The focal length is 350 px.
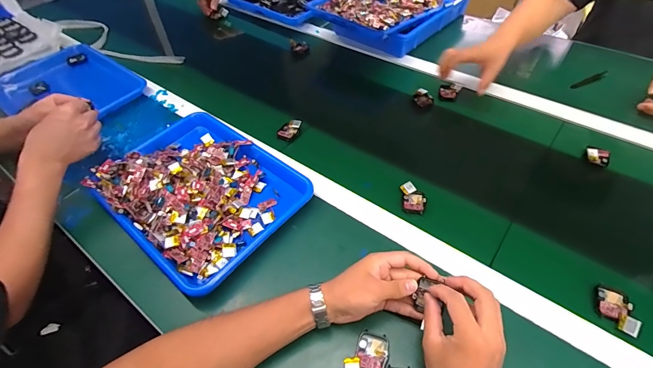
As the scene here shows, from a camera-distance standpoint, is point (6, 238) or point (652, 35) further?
point (652, 35)

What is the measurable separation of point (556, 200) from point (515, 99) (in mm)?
610

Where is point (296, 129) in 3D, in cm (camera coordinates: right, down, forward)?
(-5.9, -10.9, 68.5)

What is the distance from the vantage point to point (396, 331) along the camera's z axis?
432mm

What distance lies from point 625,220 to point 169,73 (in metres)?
1.387

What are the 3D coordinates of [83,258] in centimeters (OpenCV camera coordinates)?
(-44.8, 13.8, 63.8)

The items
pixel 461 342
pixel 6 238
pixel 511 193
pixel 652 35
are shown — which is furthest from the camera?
pixel 511 193

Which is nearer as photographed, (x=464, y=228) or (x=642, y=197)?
(x=464, y=228)

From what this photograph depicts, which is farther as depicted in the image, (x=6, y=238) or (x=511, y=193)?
(x=511, y=193)

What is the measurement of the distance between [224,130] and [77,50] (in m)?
0.522

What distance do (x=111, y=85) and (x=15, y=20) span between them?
0.354 meters

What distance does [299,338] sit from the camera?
42.7 centimetres

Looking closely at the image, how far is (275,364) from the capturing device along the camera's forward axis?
0.414 m

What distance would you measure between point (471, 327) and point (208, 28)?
1.089 meters

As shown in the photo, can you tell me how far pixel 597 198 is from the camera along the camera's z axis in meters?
1.052

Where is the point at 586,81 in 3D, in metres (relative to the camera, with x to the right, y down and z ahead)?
(0.558, -0.219, 0.740)

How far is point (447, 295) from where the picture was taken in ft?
1.195

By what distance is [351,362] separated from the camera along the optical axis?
40.7 cm

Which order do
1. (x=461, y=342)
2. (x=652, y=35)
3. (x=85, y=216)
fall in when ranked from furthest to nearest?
(x=652, y=35) > (x=85, y=216) > (x=461, y=342)

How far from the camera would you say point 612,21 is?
32.87 inches

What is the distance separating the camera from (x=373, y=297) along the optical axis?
404 millimetres

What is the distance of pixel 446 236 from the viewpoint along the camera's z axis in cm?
52.8

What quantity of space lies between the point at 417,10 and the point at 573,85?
37.5 cm
